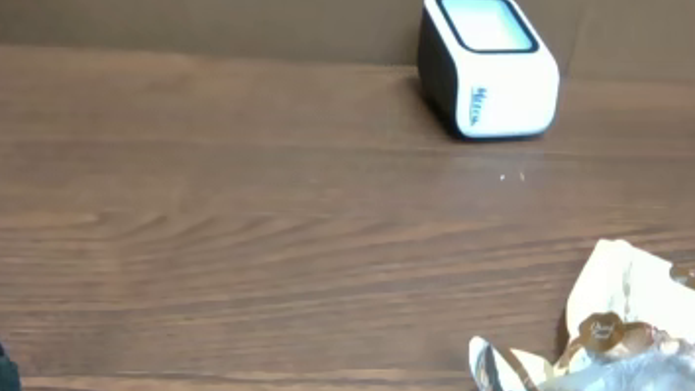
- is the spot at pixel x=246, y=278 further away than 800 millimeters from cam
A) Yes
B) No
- B)
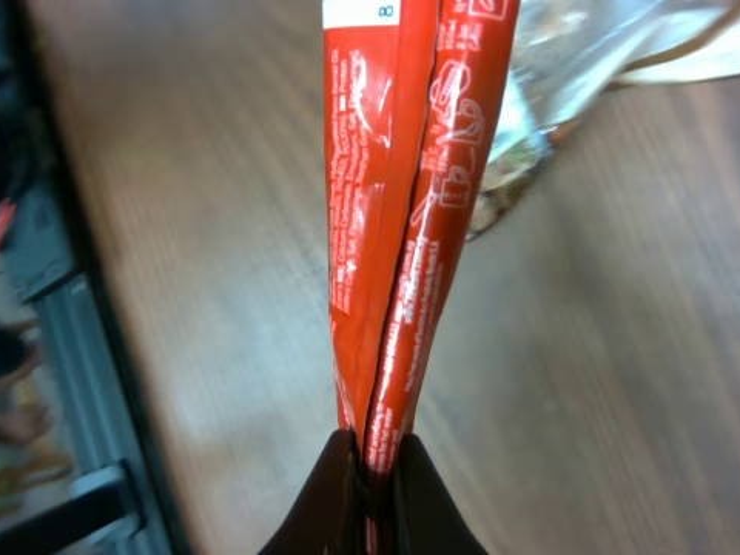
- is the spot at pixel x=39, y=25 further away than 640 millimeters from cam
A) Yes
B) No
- B)
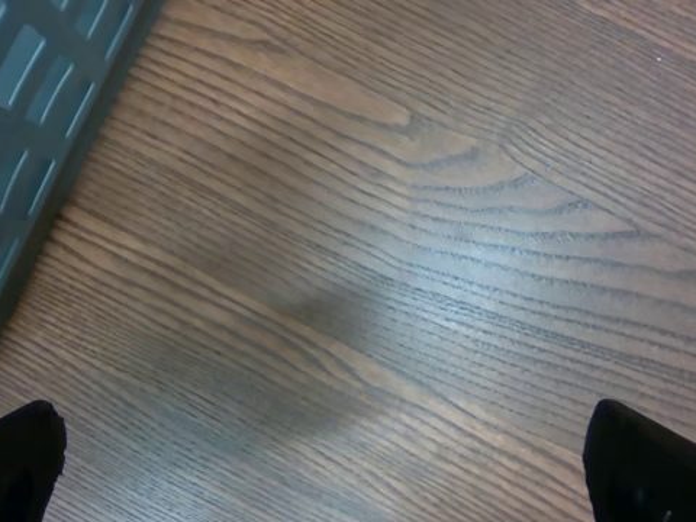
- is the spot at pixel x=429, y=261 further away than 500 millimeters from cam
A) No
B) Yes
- A)
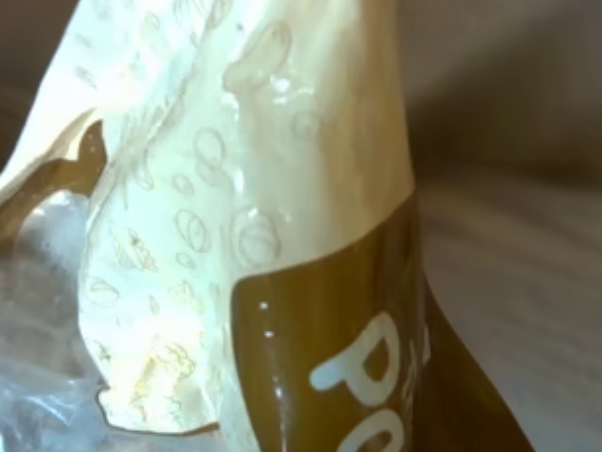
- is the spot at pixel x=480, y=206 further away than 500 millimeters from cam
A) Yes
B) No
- B)
